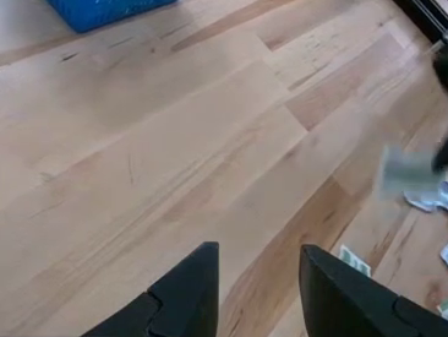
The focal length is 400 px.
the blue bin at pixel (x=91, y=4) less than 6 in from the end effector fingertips no
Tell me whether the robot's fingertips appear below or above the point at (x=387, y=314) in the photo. above
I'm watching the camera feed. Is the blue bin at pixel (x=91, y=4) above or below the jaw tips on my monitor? above
